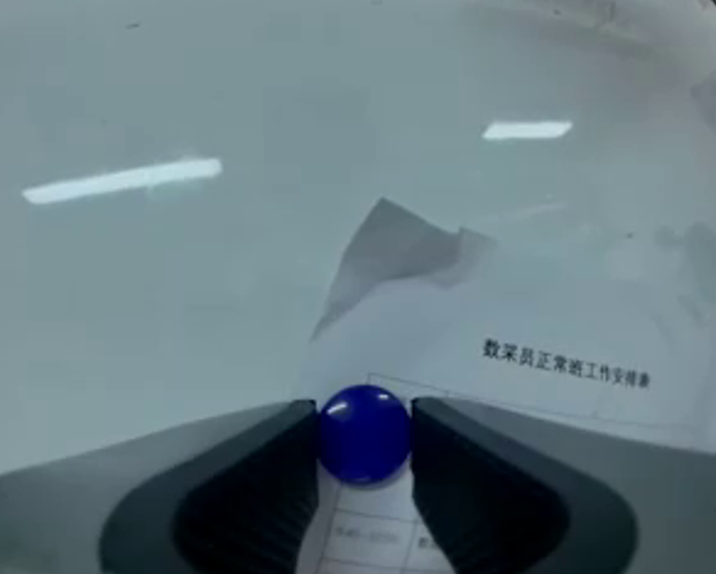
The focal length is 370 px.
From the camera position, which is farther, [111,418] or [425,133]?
[425,133]

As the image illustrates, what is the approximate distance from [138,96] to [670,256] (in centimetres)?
28.4

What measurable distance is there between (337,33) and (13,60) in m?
0.165

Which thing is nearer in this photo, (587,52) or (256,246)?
(256,246)

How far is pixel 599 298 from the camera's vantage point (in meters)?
0.159

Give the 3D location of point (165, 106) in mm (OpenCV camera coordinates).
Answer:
(-81, -72, 130)

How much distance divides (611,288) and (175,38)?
24.0 centimetres

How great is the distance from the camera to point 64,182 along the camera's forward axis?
116 millimetres

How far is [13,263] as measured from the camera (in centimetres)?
10.7

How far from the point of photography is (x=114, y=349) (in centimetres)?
11.3

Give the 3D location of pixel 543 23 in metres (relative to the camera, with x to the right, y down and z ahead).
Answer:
(0.127, -0.169, 0.192)

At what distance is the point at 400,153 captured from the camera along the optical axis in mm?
149

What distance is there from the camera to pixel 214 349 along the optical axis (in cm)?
12.1

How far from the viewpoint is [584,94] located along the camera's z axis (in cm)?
18.6

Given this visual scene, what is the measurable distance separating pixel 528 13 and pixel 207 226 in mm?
240

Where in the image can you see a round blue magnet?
(361, 432)

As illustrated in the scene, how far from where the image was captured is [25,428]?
0.331ft

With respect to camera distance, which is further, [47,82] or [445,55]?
[445,55]
